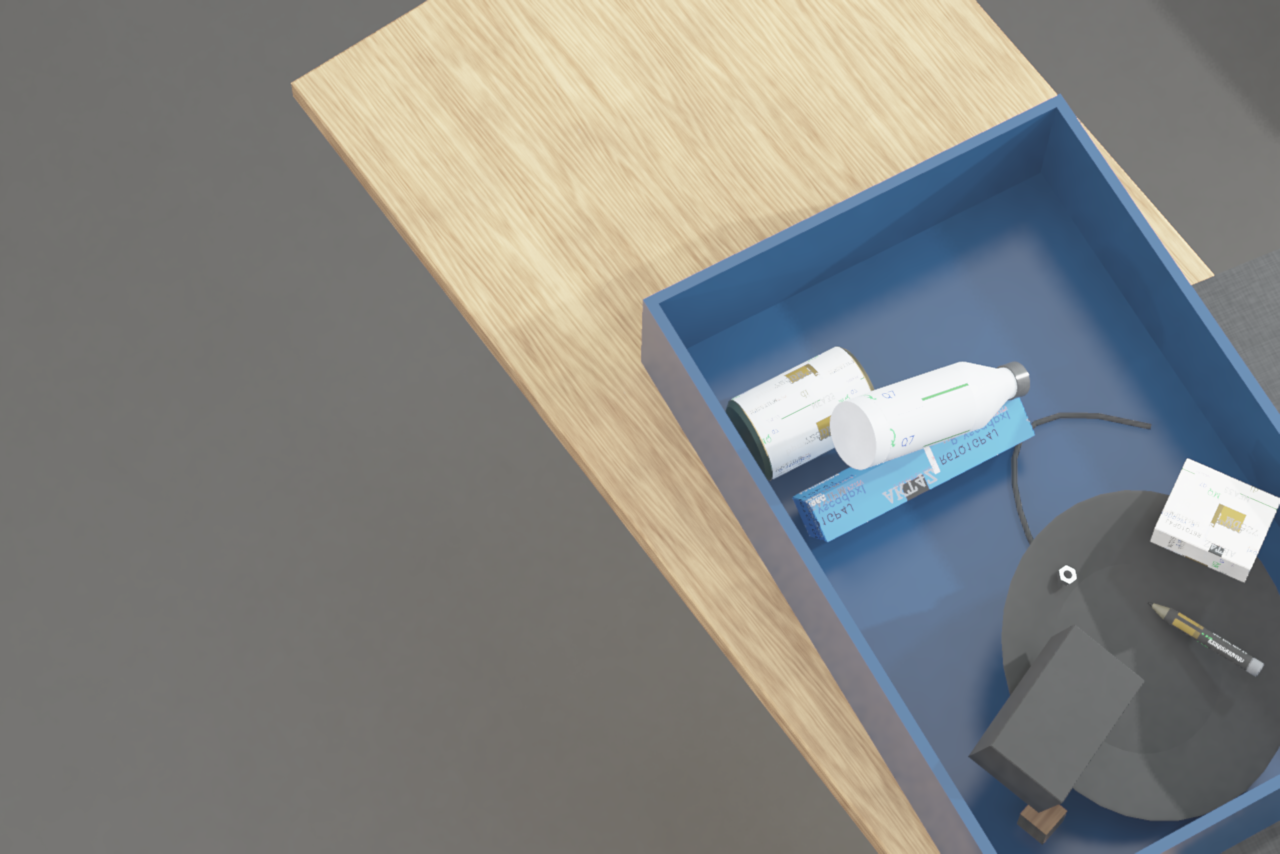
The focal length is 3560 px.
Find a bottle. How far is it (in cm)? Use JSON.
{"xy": [922, 411], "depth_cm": 283.6}
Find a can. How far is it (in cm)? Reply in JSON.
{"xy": [796, 410], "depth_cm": 291.0}
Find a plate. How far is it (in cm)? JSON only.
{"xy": [1188, 687], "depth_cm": 287.9}
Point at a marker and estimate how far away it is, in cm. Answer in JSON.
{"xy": [1208, 639], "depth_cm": 286.7}
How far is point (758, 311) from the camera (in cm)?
302.4
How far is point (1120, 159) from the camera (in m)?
4.03
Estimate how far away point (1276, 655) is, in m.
2.90
